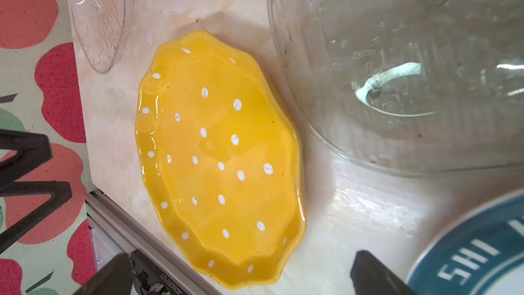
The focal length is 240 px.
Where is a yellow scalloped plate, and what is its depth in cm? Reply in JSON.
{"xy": [217, 139], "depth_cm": 20.1}
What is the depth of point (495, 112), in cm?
10.0
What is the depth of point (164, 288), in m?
0.311
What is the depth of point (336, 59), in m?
0.136
